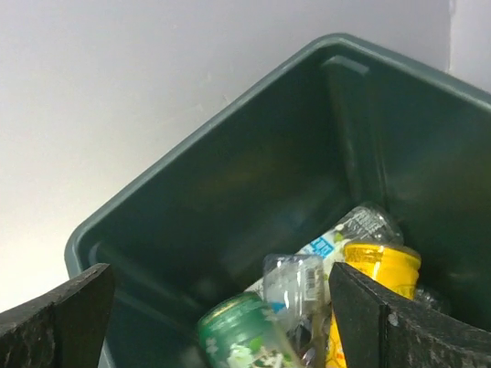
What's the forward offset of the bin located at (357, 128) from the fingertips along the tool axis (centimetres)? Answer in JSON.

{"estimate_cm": 19.8}

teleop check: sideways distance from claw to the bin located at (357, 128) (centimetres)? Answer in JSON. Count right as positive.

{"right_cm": 11.2}

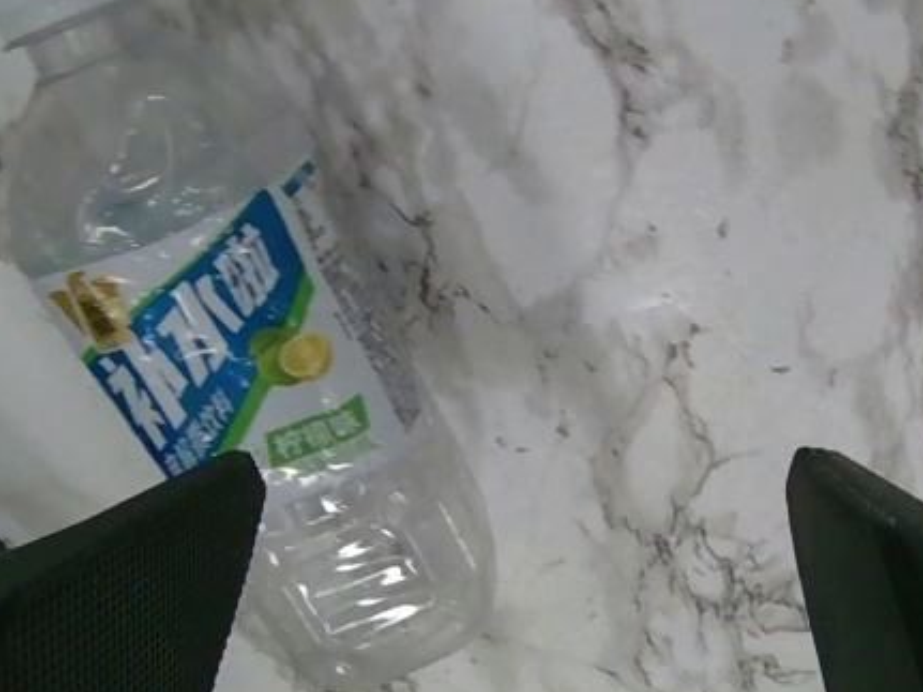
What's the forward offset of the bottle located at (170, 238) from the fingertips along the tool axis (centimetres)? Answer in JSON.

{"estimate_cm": 5.7}

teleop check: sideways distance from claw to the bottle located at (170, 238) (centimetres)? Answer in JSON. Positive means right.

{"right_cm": -7.3}

